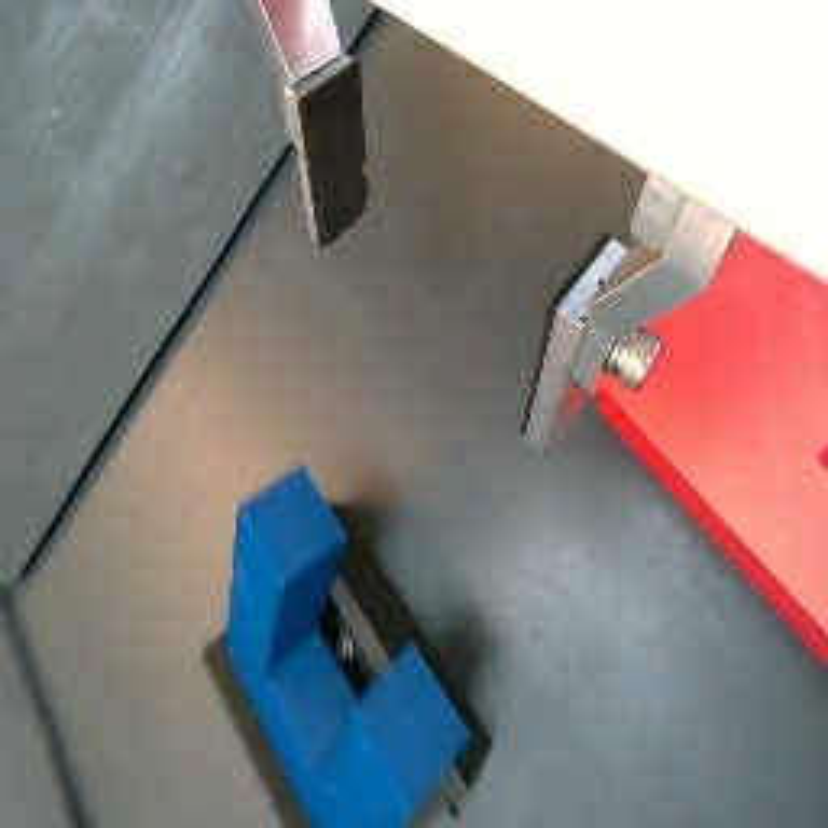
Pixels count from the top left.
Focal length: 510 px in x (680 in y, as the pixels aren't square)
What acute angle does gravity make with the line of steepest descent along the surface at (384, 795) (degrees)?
51 degrees
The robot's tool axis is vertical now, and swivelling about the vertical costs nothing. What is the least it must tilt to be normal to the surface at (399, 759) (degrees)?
50 degrees
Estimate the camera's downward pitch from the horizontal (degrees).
69 degrees
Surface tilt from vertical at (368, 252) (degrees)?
90 degrees
